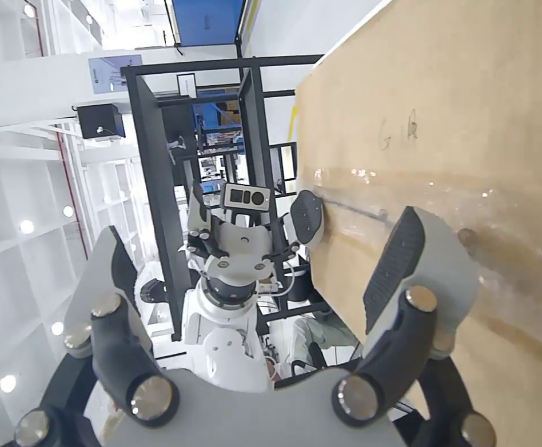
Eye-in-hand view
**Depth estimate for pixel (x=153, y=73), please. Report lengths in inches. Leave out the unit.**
25.1

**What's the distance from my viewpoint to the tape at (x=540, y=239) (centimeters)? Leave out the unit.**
8.9

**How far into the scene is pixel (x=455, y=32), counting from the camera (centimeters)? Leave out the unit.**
9.7

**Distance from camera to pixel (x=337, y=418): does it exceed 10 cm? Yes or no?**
no

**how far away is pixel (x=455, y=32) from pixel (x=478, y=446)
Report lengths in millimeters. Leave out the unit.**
132

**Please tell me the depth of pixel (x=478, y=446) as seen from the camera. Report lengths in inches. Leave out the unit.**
2.4

